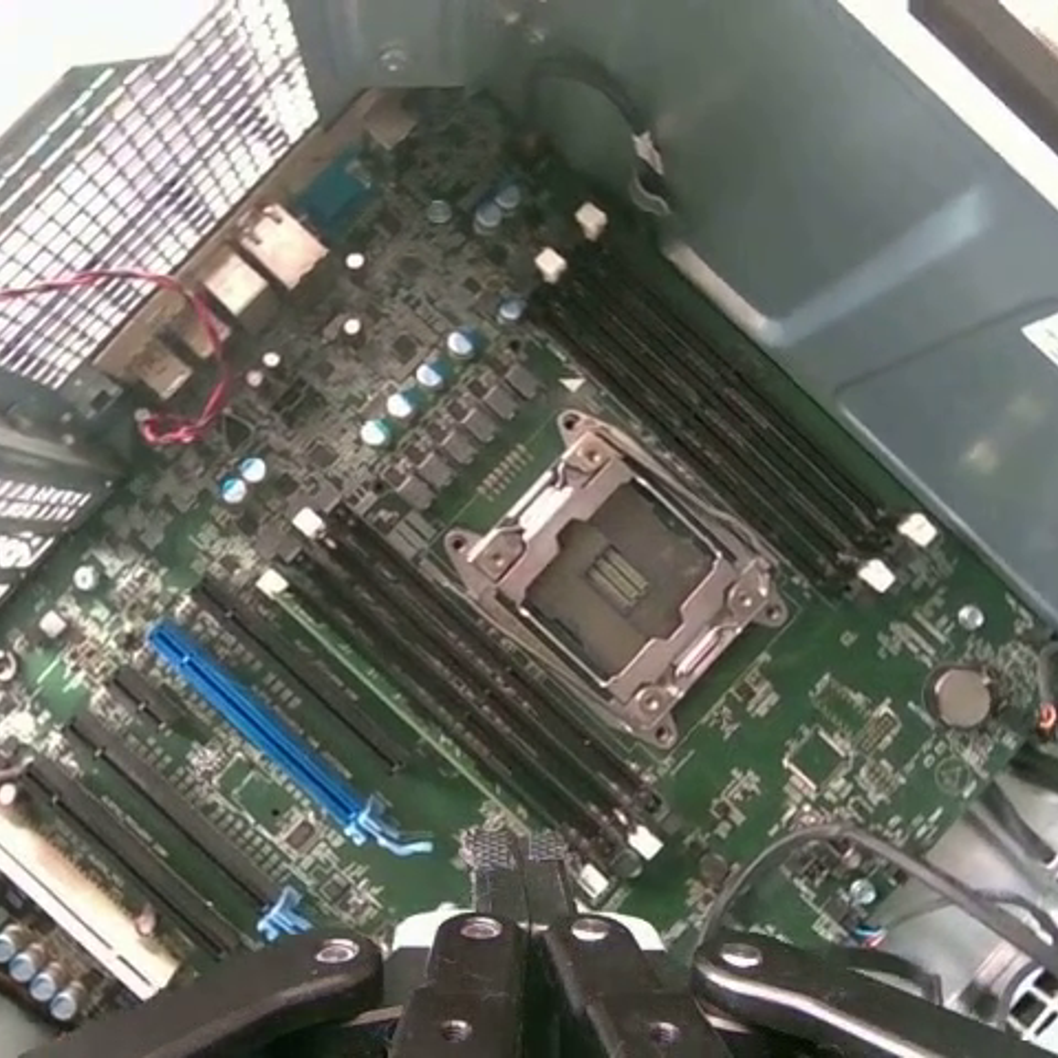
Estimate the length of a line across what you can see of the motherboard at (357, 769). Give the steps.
Real size ≈ 29.6 cm
Edge pixels: (133, 995), (767, 357)
Size in the image = √((767 − 133)² + (995 − 357)²) = 899 px
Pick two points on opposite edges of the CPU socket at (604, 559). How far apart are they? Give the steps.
Real size ≈ 8.4 cm
Edge pixels: (529, 490), (715, 660)
Size in the image = √((715 − 529)² + (660 − 490)²) = 252 px
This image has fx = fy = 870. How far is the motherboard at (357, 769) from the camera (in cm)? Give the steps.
Depth = focal length × real size / size in the image = 870 × 29.6 / 899 = 28.6 cm
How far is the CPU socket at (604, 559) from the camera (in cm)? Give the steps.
Depth = focal length × real size / size in the image = 870 × 8.4 / 252 = 29.0 cm
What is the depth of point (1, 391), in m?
0.229
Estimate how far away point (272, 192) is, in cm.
26.7
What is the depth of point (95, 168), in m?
0.192
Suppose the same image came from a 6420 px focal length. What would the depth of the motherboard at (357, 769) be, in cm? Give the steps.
Depth = focal length × real size / size in the image = 6420 × 29.6 / 899 = 211.4 cm
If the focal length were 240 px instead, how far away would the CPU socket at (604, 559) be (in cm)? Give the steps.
Depth = focal length × real size / size in the image = 240 × 8.4 / 252 = 8.0 cm
